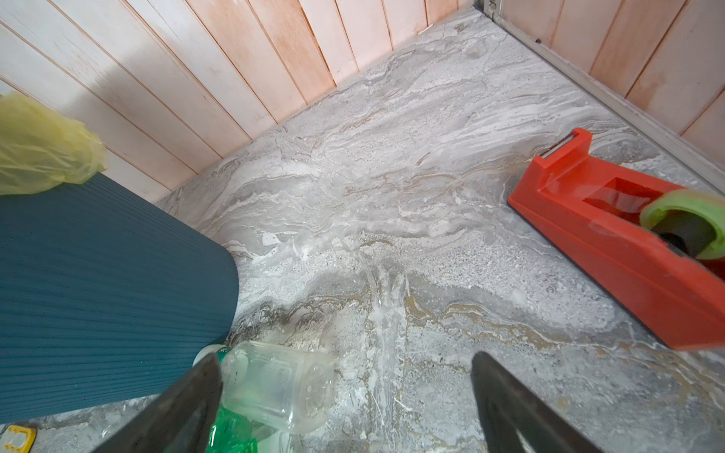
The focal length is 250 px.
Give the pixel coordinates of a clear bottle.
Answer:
[275,384]

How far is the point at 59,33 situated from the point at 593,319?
26.86 inches

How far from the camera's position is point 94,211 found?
0.687 feet

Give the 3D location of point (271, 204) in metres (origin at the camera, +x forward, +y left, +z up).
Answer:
(0.400, 0.115, 0.026)

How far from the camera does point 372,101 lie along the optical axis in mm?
405

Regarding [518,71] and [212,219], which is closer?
[518,71]

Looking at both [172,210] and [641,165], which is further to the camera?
[172,210]

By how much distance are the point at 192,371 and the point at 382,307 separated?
0.690 ft

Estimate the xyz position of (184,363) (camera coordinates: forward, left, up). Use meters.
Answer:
(0.292, 0.185, -0.152)

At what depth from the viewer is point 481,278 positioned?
0.799 ft

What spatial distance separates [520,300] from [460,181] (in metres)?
0.132

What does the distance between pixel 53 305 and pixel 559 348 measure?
0.383m

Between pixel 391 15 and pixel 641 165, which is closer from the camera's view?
pixel 641 165

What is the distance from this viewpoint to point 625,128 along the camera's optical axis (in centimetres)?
24.8

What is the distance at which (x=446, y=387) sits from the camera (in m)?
0.220

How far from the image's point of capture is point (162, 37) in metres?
0.377

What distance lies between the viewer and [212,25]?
1.251 feet

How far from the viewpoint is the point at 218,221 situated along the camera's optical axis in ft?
1.423
